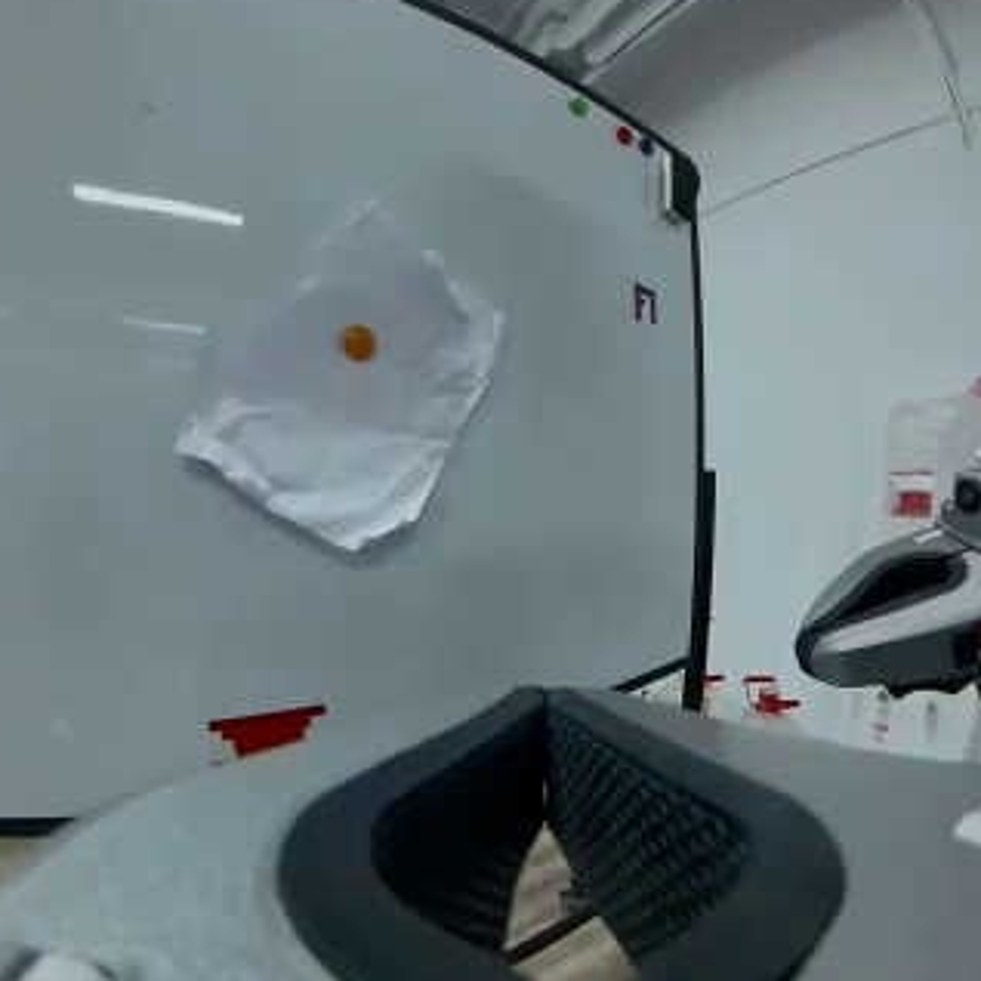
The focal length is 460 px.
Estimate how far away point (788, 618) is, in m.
1.255
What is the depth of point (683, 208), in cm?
70.3
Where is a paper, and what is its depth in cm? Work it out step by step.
Location: (340, 427)
Endpoints: (256, 313), (453, 447)
Apparent size = sqrt((453 - 256)^2 + (447 - 313)^2) = 238 px
Real size ≈ 21.9 cm
Distance from the camera = focal length * real size / apparent size = 460 * 21.9 / 238 = 42.3 cm
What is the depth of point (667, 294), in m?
0.707
